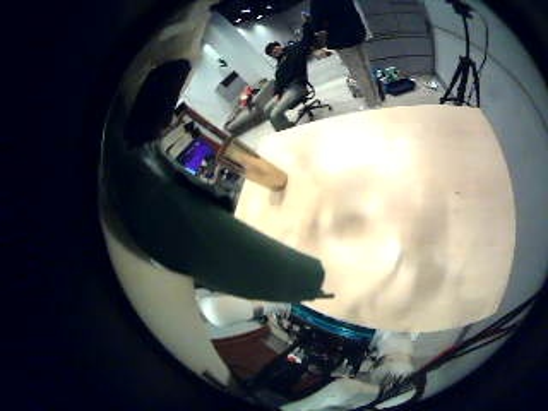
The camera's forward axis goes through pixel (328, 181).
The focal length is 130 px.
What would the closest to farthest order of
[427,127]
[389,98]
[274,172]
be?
[427,127] → [274,172] → [389,98]

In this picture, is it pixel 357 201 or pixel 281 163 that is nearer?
pixel 357 201

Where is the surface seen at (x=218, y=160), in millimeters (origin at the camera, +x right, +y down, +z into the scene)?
(-354, -67, 328)

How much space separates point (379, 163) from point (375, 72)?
189.0 cm

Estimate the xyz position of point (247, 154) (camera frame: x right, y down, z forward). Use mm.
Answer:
(-265, -84, 370)

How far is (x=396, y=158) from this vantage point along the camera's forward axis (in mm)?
342

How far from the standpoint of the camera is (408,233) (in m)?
0.25

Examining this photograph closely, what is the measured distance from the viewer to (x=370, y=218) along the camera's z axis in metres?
0.31

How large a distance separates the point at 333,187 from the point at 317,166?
0.353ft

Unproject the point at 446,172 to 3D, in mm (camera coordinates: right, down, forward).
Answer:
(302, -23, 259)

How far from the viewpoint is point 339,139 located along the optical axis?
46.4 cm

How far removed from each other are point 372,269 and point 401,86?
1998 millimetres

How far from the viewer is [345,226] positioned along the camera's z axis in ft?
1.08

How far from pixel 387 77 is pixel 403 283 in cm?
217.1

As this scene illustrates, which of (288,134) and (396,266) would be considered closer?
(396,266)

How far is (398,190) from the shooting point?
0.31 m

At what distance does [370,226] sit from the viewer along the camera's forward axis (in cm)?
30.2

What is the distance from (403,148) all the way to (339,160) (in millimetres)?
204

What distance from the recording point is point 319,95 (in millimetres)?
2132

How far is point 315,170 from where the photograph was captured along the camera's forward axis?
45.4 centimetres

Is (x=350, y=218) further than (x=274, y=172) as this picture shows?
No

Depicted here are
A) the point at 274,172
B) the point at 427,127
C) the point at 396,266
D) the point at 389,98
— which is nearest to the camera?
the point at 396,266

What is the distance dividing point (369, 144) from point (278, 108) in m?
1.37
